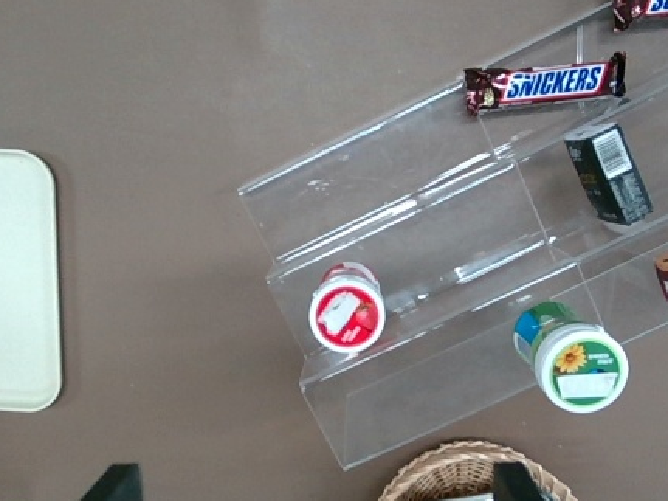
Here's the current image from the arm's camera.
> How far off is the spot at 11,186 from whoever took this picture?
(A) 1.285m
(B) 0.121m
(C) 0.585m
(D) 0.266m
C
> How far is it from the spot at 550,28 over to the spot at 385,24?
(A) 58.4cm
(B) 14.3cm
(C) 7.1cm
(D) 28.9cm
B
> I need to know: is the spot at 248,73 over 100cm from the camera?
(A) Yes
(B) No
B
